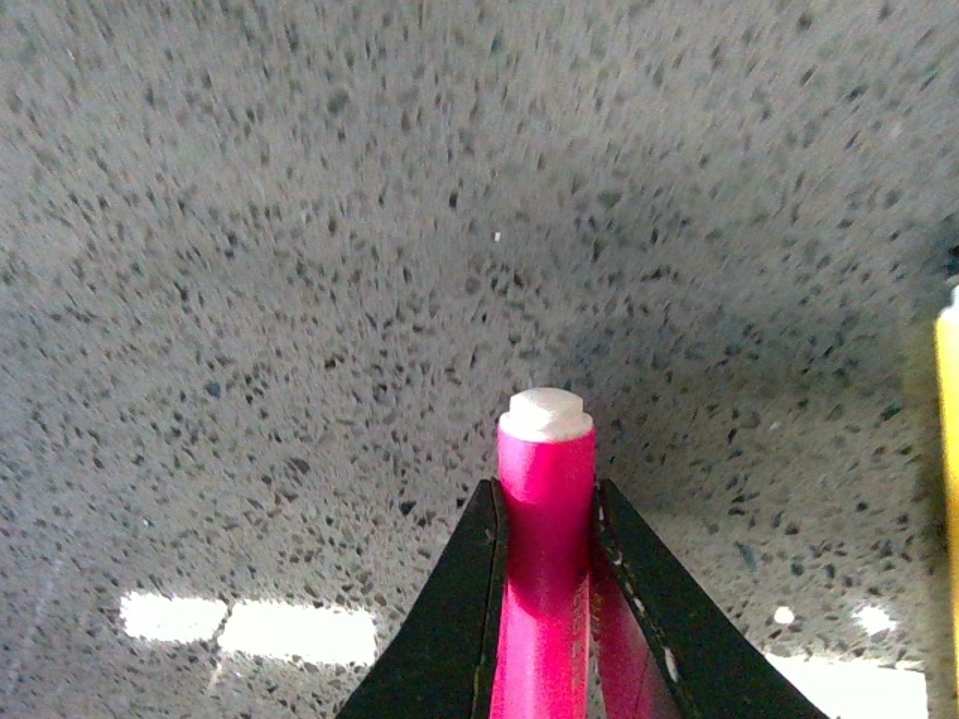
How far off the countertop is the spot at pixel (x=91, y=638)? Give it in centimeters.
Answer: 0.0 cm
